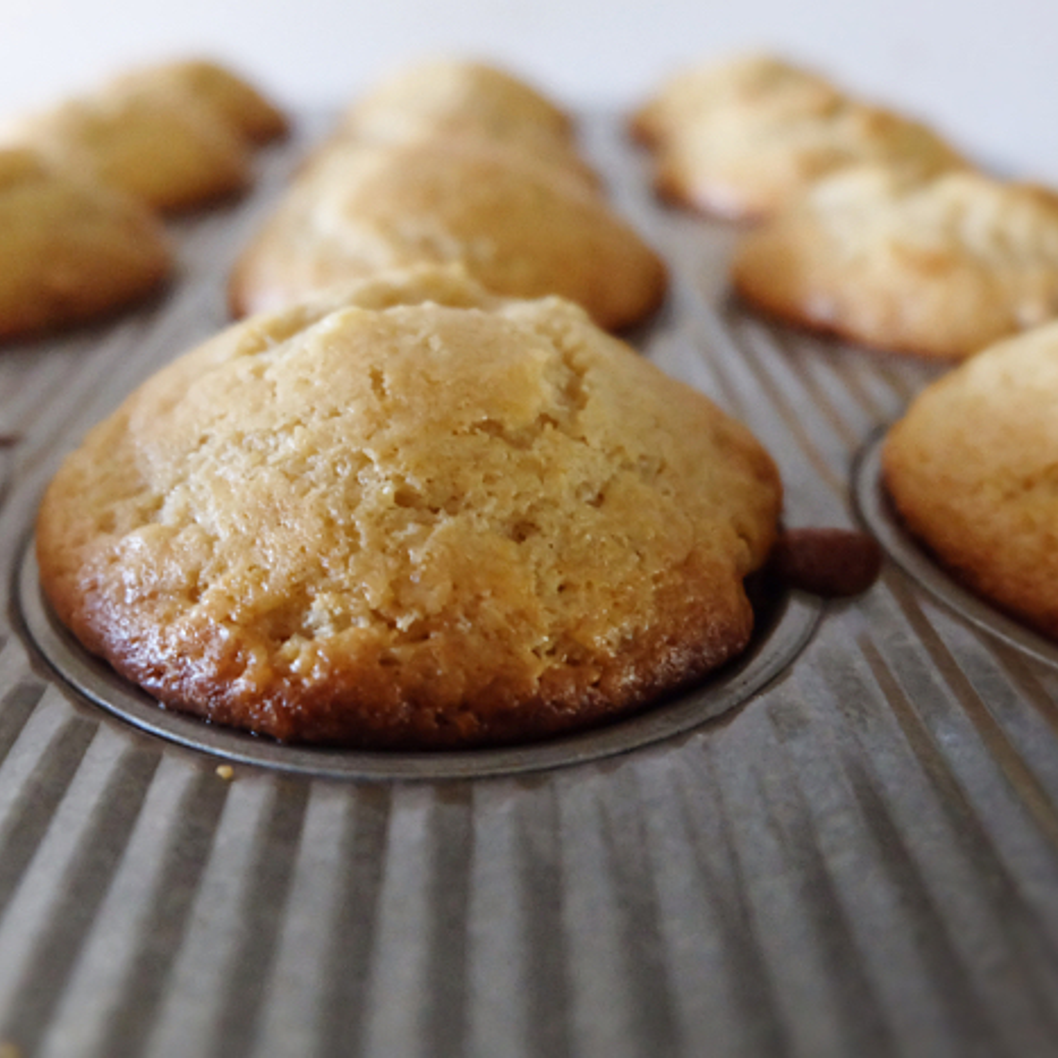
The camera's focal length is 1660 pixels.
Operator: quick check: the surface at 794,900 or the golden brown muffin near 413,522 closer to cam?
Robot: The surface at 794,900 is closer.
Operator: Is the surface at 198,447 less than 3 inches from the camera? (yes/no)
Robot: no
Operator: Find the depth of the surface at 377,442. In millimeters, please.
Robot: 156 millimeters from the camera.
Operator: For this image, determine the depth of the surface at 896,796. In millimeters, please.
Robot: Somewhere near 139 millimeters.
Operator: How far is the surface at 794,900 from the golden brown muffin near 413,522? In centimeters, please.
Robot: Roughly 4.8 centimeters.
